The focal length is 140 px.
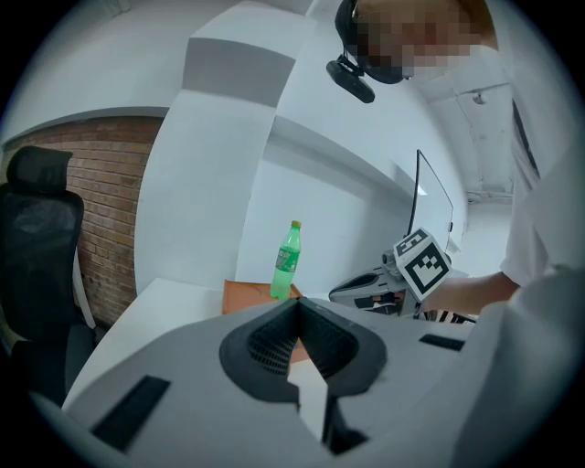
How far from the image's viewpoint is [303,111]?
48.6 centimetres

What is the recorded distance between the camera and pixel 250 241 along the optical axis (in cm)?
66.2

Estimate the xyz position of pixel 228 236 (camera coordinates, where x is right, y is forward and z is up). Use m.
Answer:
(-0.226, 0.444, -0.012)

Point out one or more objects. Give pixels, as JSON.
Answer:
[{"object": "brick wall", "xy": [111, 210]}]

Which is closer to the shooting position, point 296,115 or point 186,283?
point 186,283

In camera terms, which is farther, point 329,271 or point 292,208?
point 329,271

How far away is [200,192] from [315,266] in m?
0.701

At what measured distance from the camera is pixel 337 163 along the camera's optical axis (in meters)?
0.759

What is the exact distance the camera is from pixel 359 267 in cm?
96.4

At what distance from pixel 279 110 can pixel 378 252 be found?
3.799 ft

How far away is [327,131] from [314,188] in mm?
300

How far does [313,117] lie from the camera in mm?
506

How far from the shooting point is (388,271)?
0.190 metres

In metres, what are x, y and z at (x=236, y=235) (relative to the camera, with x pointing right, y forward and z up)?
(-0.199, 0.453, -0.009)

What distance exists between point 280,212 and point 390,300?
0.599 m

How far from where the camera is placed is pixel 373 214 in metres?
0.928

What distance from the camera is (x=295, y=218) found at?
28.57 inches

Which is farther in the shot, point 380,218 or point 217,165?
point 380,218
